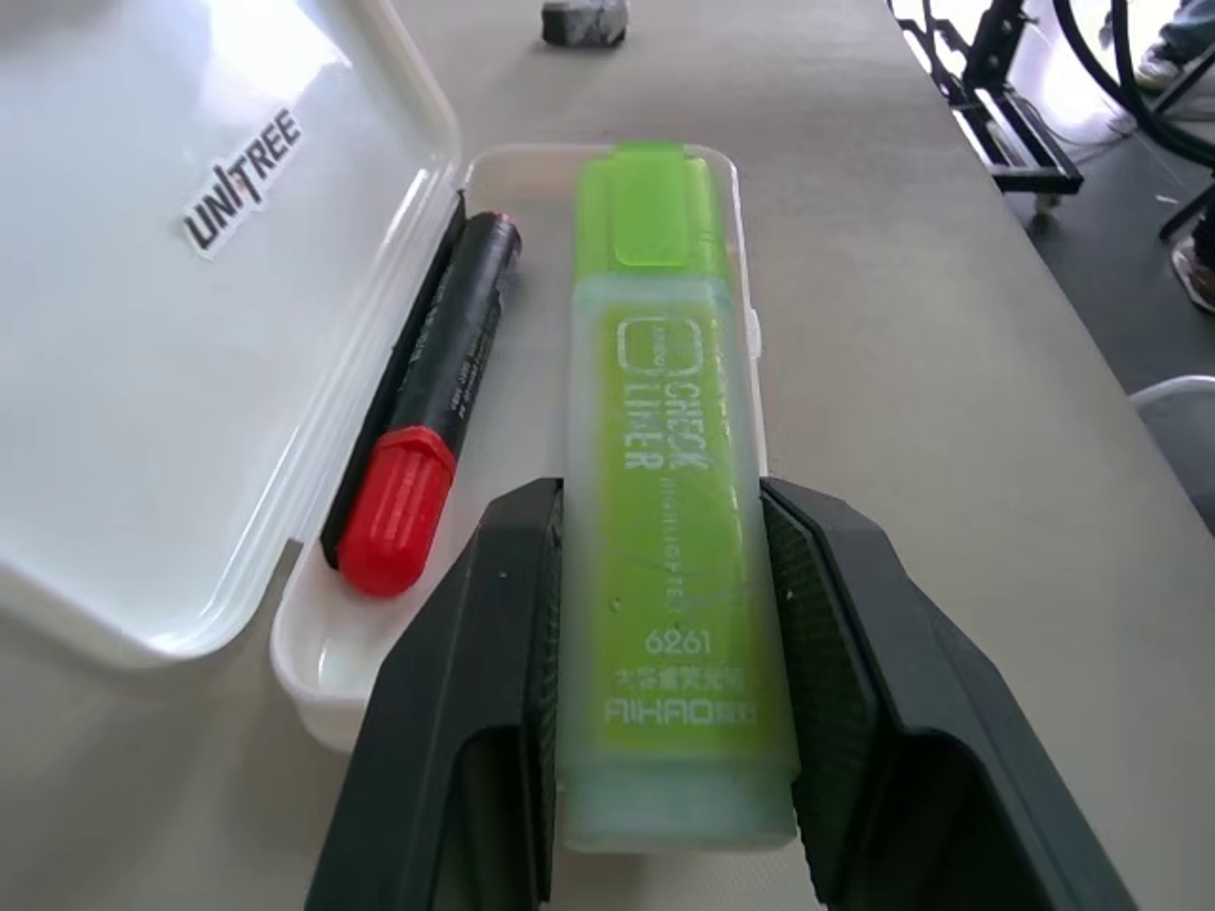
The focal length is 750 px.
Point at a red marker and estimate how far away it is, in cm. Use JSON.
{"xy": [386, 541], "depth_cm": 14.9}
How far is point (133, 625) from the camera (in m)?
0.118
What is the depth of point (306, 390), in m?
0.165
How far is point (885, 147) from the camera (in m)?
0.293
